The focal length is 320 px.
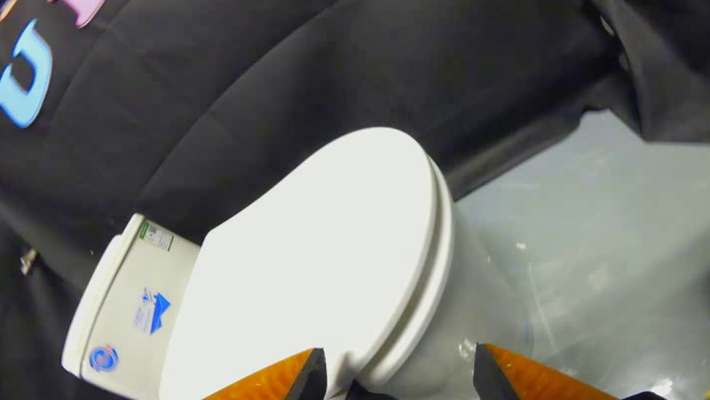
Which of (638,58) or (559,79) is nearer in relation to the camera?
(638,58)

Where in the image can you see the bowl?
(473, 311)

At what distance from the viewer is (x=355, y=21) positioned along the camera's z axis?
54.1 cm

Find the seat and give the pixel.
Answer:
(440, 266)

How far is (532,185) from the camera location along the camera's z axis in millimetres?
762

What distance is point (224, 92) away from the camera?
2.007 feet

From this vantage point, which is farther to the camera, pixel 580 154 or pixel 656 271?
pixel 580 154

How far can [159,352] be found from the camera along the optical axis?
1.295 ft

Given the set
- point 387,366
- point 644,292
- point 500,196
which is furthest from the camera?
point 500,196

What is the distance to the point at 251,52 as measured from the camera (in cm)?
56.3

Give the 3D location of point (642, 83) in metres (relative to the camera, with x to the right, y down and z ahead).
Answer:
(0.639, -0.331, 0.473)

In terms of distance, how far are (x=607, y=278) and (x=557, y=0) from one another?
717mm

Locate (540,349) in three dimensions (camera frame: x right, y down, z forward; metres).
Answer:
(0.346, 0.324, 0.478)

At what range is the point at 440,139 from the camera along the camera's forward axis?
74.3 cm

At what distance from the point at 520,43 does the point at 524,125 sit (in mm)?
252

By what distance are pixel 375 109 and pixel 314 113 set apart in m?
0.13

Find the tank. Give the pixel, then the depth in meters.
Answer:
(128, 315), 0.395 meters

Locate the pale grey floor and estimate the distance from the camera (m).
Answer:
[607,247], 0.514 m

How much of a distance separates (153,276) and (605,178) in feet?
3.29

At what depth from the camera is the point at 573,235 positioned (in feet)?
1.94

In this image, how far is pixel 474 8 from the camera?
52.5 cm
